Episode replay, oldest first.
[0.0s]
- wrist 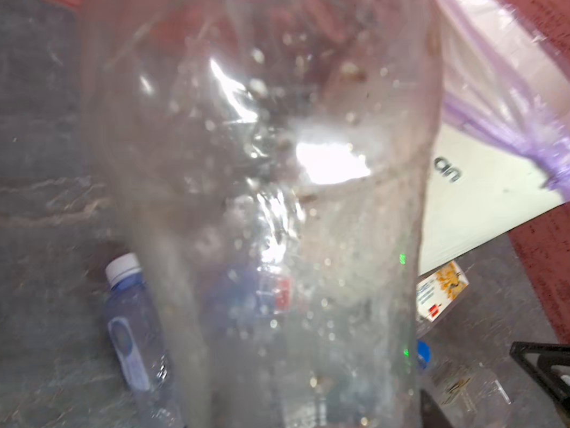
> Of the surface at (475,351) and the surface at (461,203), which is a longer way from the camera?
the surface at (475,351)
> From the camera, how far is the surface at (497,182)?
approx. 26 centimeters
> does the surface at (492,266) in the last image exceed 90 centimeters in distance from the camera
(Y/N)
N
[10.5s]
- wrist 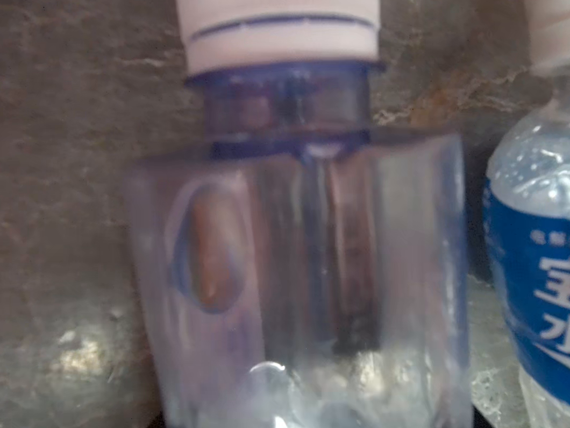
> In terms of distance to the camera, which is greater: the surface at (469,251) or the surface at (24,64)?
the surface at (469,251)
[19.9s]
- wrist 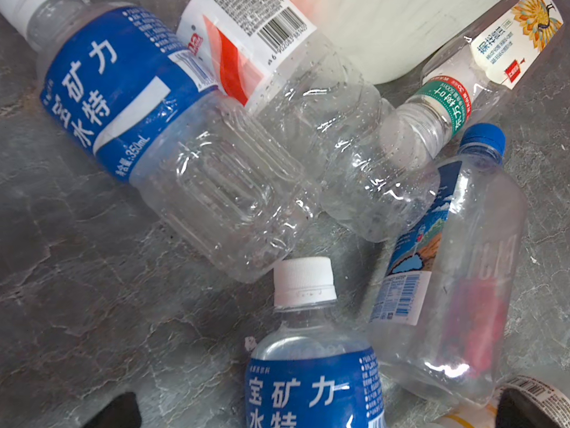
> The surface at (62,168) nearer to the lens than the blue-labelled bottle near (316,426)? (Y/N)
N
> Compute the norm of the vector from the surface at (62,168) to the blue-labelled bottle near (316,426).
approx. 17 centimeters
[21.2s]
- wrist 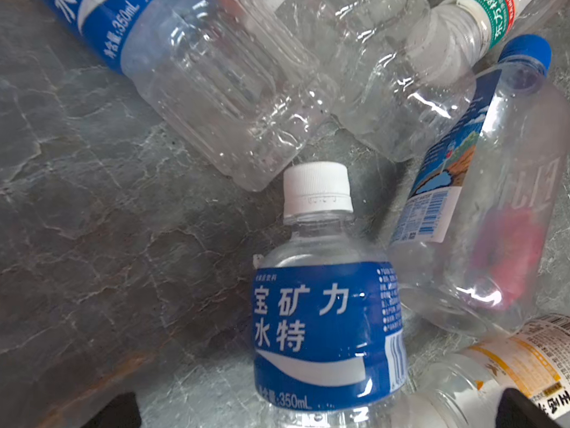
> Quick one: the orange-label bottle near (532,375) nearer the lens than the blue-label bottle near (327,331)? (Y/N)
N
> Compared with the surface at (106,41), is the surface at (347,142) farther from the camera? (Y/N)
Y
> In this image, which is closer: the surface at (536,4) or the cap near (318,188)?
the cap near (318,188)
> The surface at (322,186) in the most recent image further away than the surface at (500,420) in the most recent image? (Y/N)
Y
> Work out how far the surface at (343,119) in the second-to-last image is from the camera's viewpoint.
approx. 18 centimeters
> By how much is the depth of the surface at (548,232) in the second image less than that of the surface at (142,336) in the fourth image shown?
11 centimeters
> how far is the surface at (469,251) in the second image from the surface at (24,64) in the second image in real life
approx. 12 centimeters
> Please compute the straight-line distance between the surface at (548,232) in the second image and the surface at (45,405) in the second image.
approx. 12 centimeters
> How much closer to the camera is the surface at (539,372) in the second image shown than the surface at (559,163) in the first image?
15 centimeters
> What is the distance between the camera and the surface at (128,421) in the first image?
approx. 30 centimeters
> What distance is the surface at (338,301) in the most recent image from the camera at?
approx. 13 centimeters
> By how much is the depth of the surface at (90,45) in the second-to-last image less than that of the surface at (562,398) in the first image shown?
18 centimeters
